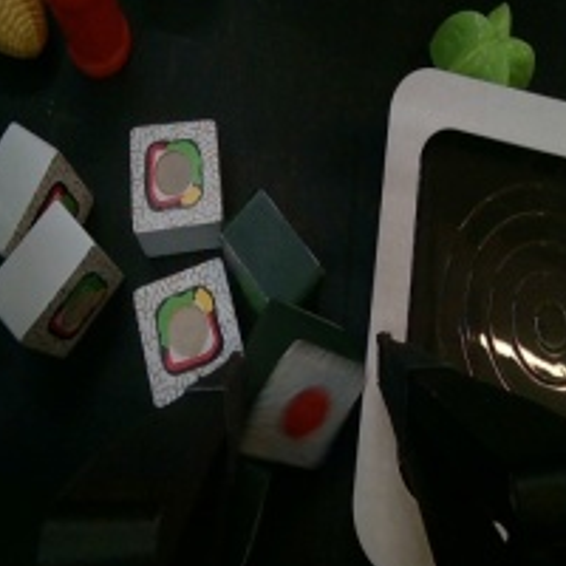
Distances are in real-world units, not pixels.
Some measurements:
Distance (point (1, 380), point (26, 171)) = 7.0 cm.
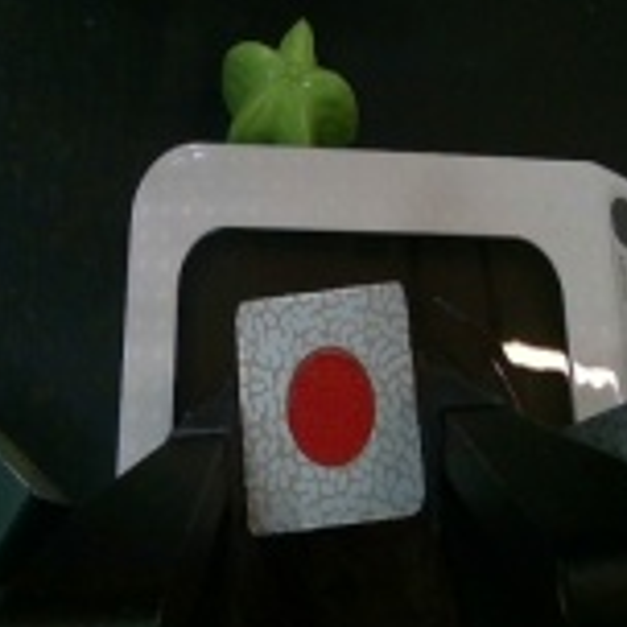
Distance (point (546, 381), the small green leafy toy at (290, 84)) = 10.3 cm.
